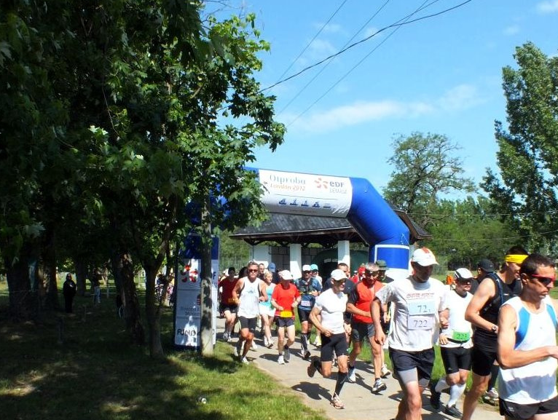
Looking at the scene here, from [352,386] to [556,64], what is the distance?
43882mm

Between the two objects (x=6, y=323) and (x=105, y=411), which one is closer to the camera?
(x=105, y=411)

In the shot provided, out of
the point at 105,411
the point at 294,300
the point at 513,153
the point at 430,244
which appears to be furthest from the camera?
the point at 430,244

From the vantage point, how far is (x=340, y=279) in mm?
7968

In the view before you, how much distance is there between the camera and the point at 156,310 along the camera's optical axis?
33.3ft

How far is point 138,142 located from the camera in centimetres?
563

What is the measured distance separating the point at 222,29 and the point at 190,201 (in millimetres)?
2896

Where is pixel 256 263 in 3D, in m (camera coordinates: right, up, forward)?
(-0.43, -1.03, 10.81)

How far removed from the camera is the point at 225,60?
29.8ft

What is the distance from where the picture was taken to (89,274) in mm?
36888

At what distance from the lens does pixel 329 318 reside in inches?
304

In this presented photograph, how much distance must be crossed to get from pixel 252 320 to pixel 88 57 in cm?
548

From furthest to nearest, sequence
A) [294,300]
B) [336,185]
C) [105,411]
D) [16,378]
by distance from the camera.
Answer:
[336,185] > [294,300] > [16,378] > [105,411]

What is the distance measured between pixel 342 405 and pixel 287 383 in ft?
5.71

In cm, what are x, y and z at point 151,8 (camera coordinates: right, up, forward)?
(-164, 257, 752)

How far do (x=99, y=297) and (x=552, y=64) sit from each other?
3775 centimetres

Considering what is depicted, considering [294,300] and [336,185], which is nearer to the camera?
[294,300]

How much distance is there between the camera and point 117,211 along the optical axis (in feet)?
31.3

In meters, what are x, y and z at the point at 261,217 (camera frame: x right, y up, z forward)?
(-0.33, -0.14, 10.36)

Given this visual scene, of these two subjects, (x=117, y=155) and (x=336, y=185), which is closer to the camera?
(x=117, y=155)

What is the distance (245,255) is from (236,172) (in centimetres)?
5964

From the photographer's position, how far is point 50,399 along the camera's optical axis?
285 inches

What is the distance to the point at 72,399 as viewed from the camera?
7223 mm
